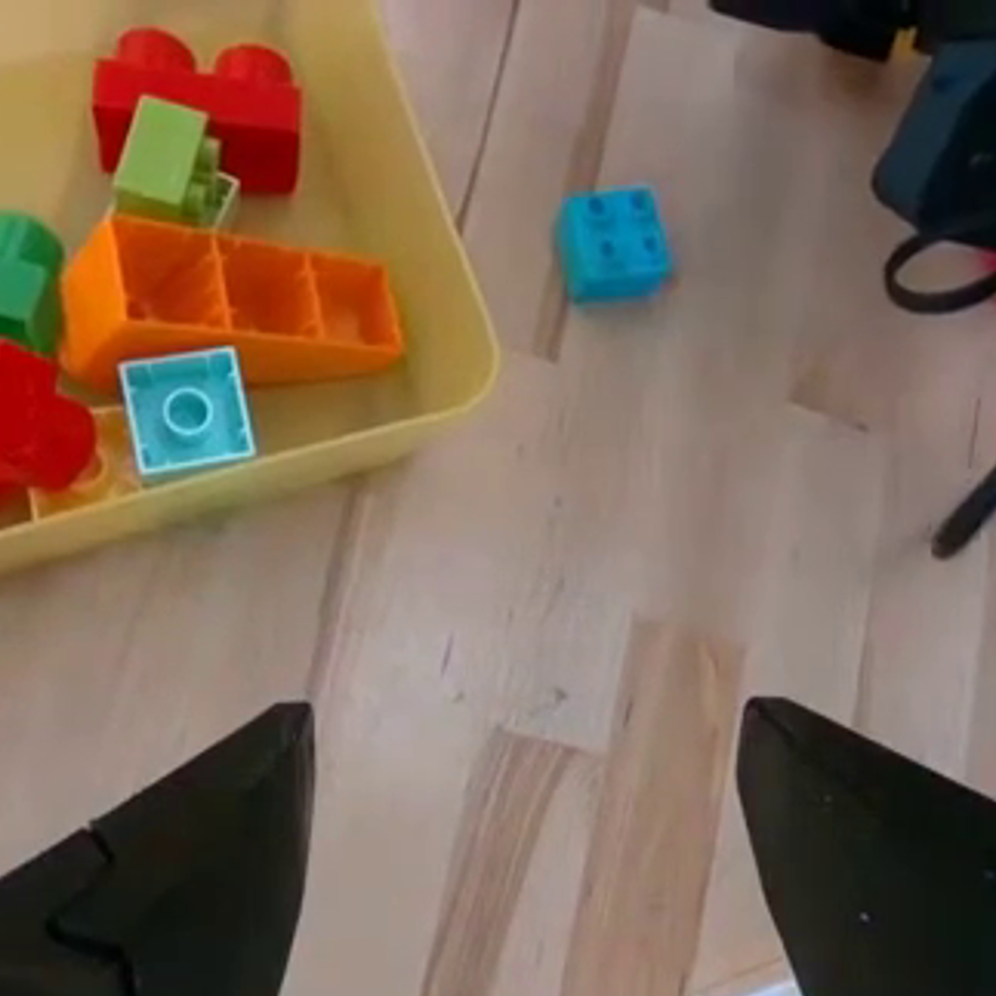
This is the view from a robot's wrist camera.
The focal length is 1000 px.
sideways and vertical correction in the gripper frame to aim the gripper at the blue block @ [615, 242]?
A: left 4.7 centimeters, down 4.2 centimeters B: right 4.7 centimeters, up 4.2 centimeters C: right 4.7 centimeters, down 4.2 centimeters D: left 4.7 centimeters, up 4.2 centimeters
B
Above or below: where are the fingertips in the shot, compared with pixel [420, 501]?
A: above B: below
B
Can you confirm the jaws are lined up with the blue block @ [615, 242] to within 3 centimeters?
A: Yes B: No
B
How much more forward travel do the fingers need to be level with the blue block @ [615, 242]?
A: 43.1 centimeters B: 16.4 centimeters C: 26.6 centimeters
C
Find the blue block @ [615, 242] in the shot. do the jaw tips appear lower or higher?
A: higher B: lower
B
